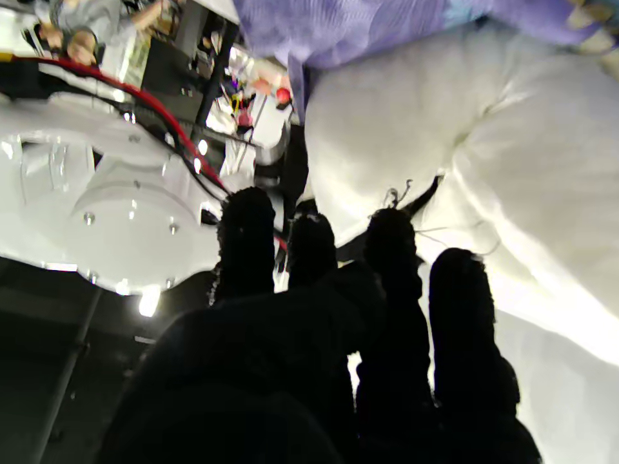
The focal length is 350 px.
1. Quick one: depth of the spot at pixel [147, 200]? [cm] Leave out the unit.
20
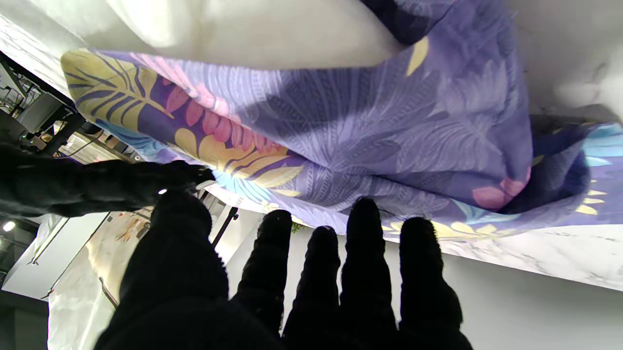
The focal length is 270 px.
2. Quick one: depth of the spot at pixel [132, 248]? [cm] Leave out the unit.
161
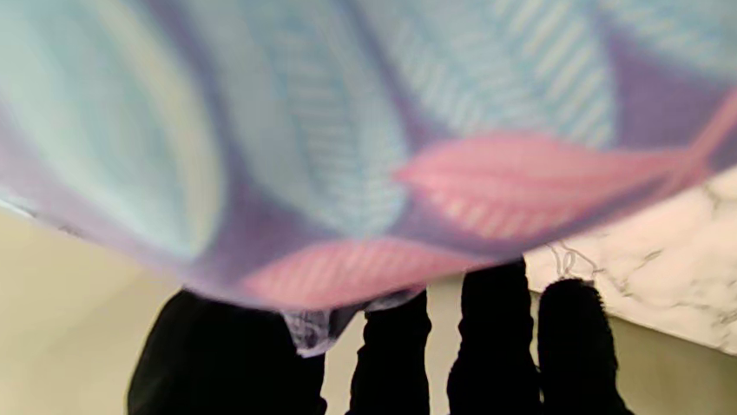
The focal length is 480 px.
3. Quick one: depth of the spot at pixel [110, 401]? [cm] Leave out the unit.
40
